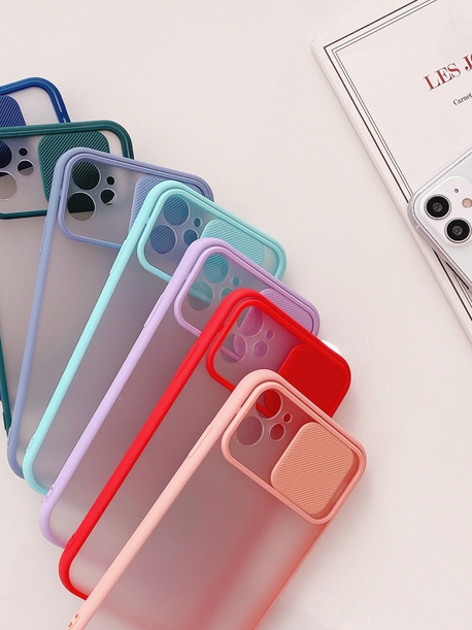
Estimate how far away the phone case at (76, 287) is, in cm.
38.7
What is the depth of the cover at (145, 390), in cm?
37.9
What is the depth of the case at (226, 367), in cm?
37.4
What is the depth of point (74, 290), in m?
0.381
